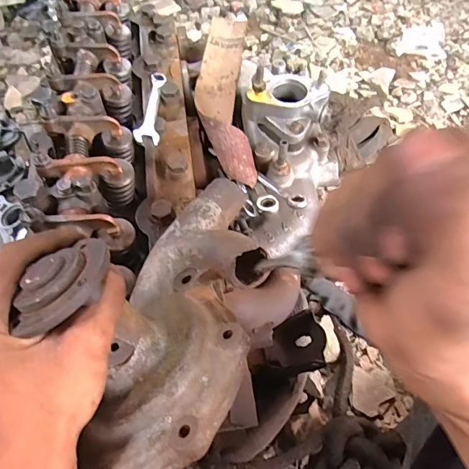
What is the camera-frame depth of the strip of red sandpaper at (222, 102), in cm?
48.2
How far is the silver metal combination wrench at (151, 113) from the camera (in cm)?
44.5
